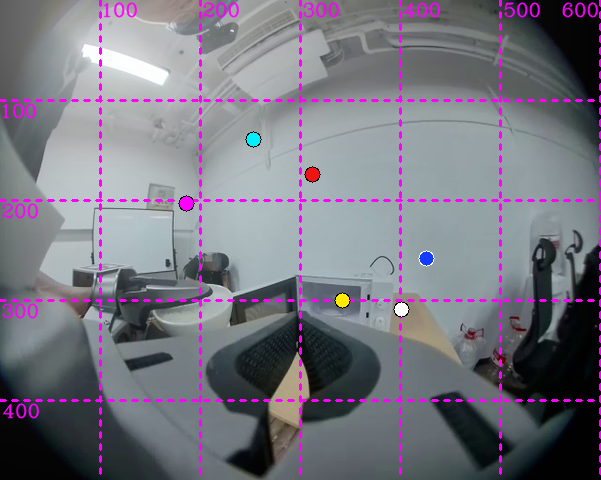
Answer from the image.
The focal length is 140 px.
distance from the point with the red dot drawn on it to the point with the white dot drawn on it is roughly 119 cm
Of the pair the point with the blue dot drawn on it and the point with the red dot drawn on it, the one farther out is the point with the red dot drawn on it.
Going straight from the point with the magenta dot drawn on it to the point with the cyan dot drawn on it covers 155 cm.
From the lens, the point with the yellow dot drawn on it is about 58 cm away.
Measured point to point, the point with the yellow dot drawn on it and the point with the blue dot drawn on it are 73 cm apart.
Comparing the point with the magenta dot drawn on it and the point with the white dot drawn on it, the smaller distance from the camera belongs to the point with the white dot drawn on it.
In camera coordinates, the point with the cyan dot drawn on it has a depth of 153 cm.
